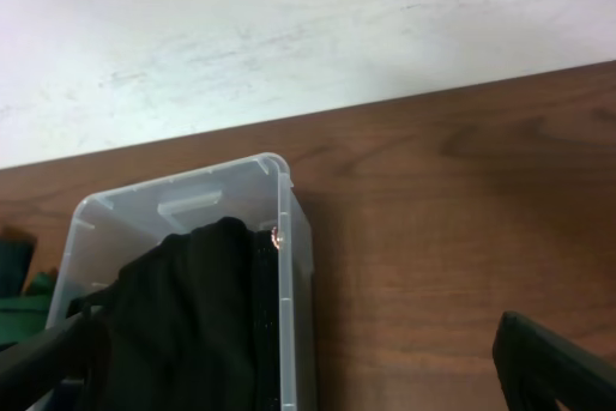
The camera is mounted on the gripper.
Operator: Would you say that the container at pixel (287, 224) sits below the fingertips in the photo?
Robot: No.
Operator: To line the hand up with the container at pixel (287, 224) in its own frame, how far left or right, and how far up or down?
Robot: 0.016 metres left / 0.101 metres down.
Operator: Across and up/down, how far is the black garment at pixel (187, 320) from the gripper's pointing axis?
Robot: 0.111 metres left / 0.189 metres down.
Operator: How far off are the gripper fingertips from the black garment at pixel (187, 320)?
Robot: Roughly 0.309 metres.
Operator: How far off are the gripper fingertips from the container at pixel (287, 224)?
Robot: Roughly 0.267 metres.
